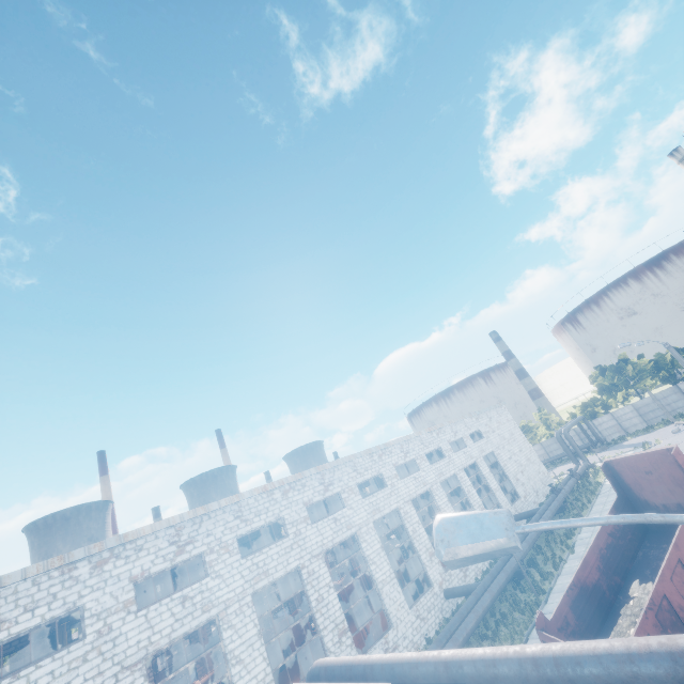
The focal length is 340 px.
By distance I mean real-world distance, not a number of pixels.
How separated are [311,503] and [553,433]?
56.1m

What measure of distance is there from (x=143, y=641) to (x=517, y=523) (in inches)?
1245

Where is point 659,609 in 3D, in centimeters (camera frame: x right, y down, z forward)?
(829, 698, 892)

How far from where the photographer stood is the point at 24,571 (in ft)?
39.5

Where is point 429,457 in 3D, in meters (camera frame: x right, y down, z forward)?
(11.15, 14.84, 43.78)

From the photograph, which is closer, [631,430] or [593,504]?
[593,504]

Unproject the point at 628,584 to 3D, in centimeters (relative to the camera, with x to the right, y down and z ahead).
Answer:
(973, 821, 1159)

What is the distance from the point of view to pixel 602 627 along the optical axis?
11.1 metres

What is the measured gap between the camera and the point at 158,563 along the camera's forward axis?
575 inches

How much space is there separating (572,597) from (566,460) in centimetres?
5336

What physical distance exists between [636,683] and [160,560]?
16233mm

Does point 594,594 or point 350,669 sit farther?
point 594,594

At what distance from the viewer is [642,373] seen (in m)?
49.9

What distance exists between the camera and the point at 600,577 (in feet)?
38.6

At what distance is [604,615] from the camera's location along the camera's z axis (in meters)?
11.3

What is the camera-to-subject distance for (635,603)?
10.8 metres

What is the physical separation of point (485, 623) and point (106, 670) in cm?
1753

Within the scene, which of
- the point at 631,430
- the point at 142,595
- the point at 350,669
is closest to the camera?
the point at 350,669

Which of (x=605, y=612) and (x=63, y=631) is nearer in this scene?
(x=605, y=612)

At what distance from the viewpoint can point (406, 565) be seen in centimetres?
2684

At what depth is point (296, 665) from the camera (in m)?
18.5

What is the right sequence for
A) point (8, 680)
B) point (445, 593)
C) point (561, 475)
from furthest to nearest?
1. point (561, 475)
2. point (445, 593)
3. point (8, 680)

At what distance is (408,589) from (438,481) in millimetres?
8249
